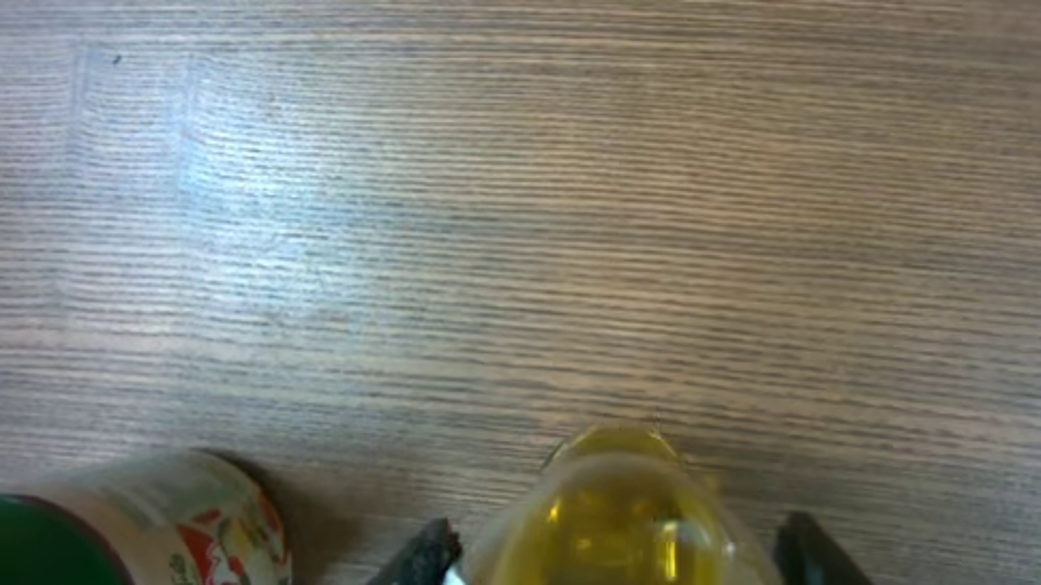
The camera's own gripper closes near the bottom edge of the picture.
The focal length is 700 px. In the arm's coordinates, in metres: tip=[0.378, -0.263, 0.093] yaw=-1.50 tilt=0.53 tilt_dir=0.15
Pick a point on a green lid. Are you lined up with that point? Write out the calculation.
Green lid: pixel (108, 581)
Spot straight below the gripper: (614, 558)
Error right in the picture: about -0.102 m
Error up in the picture: about -0.018 m
Picture right, in the arm's axes = (cos(yaw), sin(yaw)) = (cos(-1.50), sin(-1.50)) = (0.071, -0.997)
Picture up, in the arm's axes = (-sin(yaw), cos(yaw)) = (0.997, 0.071)
Move = error right * picture right + error up * picture up = -0.102 * (0.071, -0.997) + (-0.018) * (0.997, 0.071) = (-0.025, 0.100) m
Goal = tip + move = (0.378, -0.263) + (-0.025, 0.100) = (0.353, -0.163) m
Length of the move = sqrt((-0.025)^2 + 0.100^2) = 0.103 m
Lined up (within 0.02 m)? 0.103 >= 0.02, so no
